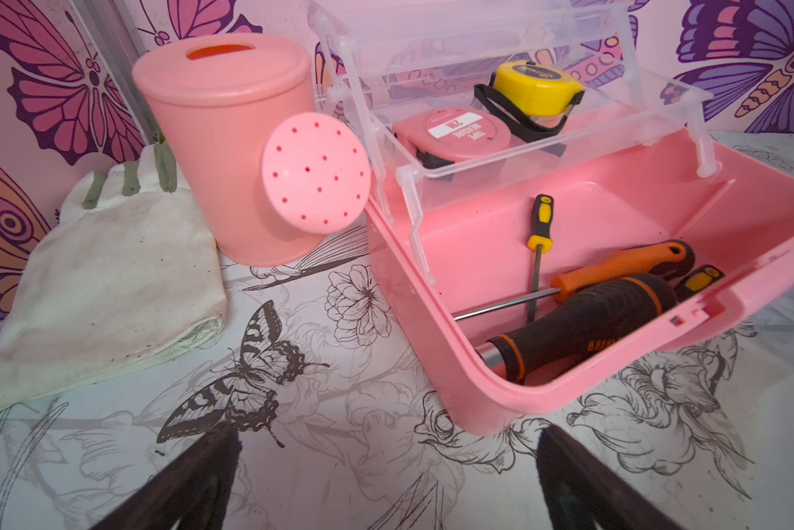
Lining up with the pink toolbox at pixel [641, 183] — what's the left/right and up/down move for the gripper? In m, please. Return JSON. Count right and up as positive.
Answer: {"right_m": 0.214, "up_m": 0.031}
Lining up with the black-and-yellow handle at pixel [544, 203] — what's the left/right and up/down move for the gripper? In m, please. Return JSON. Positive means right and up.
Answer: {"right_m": 0.130, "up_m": 0.017}
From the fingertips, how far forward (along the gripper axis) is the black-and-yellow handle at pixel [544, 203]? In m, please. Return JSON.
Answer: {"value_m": 0.188}
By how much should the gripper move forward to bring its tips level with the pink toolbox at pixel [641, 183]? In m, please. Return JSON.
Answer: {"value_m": 0.198}
